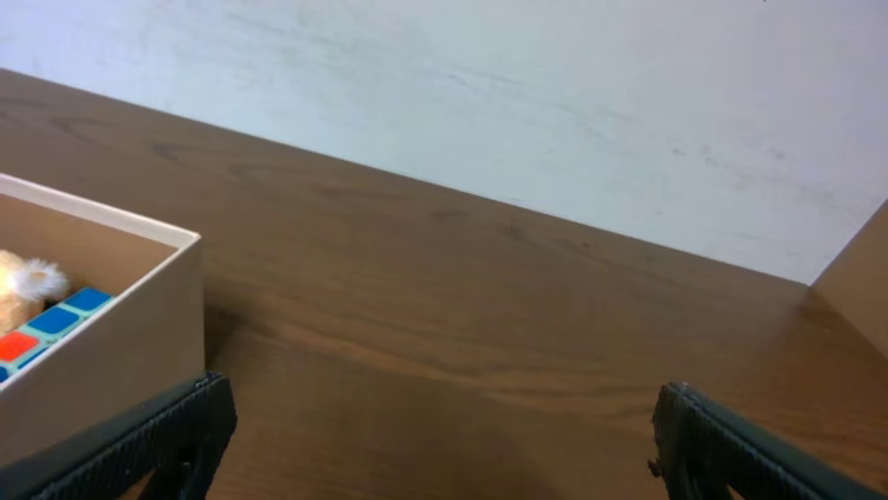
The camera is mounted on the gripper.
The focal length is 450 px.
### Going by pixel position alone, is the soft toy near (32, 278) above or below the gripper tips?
The soft toy near (32, 278) appears above the gripper tips in the photo.

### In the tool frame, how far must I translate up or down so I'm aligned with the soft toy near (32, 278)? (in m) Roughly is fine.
It's 0.04 metres down in the gripper's frame.

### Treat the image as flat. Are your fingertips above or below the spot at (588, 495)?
The fingertips appear above the spot at (588, 495) in the image.

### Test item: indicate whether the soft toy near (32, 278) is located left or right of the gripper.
For the soft toy near (32, 278), it's left.

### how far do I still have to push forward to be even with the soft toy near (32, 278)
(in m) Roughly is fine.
0.13 metres in the pointing direction.

